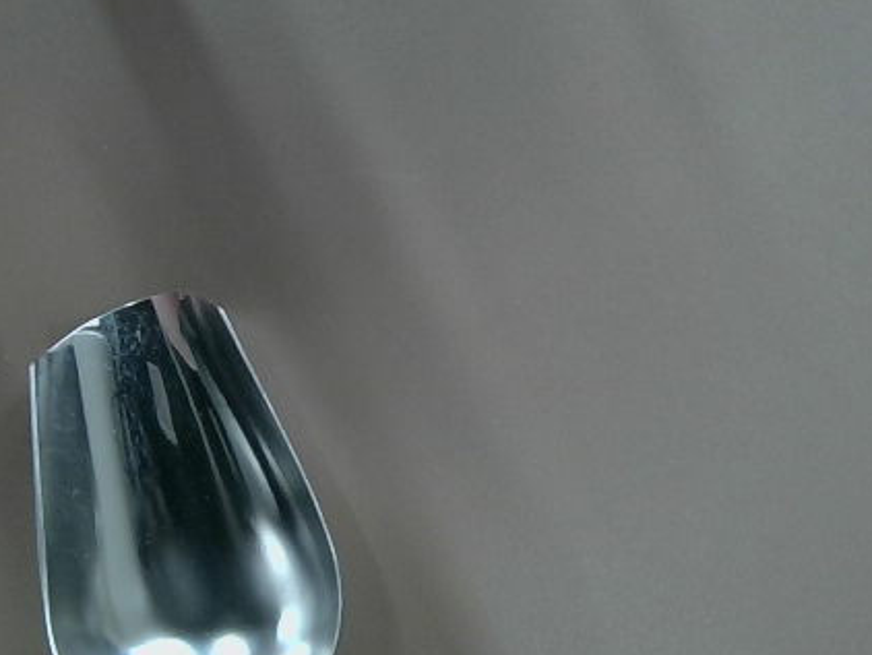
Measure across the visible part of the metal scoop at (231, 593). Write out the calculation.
True span: about 9.6 cm
Edges: (46, 615), (340, 581)
Span in the image = sqrt((340 - 46)^2 + (615 - 581)^2) = 296 px
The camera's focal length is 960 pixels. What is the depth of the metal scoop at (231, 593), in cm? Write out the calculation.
Distance from the camera = focal length * true span / span in the image = 960 * 9.6 / 296 = 31.1 cm
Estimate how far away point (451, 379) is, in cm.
31.3
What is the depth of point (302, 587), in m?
0.294
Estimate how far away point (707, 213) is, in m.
0.296
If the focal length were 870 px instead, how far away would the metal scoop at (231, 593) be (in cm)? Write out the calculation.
Distance from the camera = focal length * true span / span in the image = 870 * 9.6 / 296 = 28.2 cm
